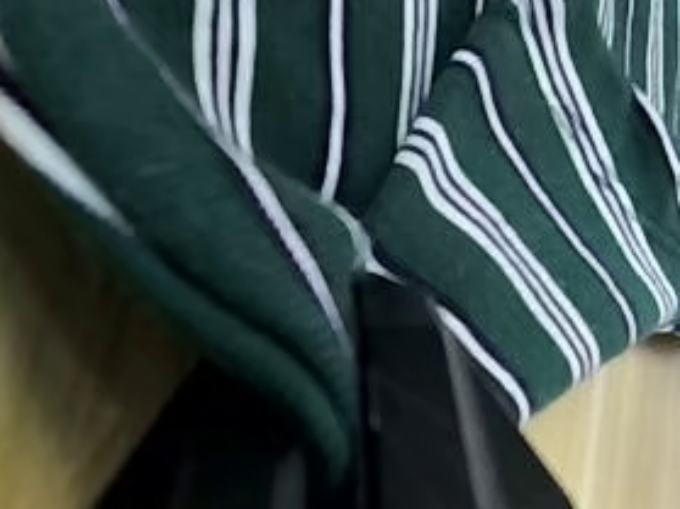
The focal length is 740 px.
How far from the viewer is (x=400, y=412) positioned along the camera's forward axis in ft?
0.22

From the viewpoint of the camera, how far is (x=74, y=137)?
71mm

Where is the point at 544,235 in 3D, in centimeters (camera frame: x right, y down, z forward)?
(3.8, -0.4, 14.5)

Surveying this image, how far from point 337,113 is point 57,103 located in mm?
46

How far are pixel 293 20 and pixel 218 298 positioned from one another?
0.148ft

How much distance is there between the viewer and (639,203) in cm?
18.3

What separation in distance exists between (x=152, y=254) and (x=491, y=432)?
36 mm

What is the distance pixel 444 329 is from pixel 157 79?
1.56 inches

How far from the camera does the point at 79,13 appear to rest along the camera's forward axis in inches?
2.81

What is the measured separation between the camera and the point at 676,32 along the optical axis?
9.06 inches

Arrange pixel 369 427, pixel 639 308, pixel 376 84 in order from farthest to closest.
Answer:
pixel 639 308, pixel 376 84, pixel 369 427

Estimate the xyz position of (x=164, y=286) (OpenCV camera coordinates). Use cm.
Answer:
(-1.8, 0.3, 7.3)

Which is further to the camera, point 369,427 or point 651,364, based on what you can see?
point 651,364

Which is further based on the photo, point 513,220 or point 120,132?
point 513,220

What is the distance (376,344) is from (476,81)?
2.85 inches

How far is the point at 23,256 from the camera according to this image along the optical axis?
77 millimetres

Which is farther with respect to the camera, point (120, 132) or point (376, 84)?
point (376, 84)

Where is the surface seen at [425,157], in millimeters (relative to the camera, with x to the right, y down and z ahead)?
(14, -16, 122)

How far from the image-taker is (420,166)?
0.12 m

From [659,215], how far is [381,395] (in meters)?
0.15

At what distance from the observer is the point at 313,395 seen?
7.0 cm

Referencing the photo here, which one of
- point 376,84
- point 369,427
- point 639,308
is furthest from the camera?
point 639,308

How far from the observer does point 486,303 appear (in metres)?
0.13
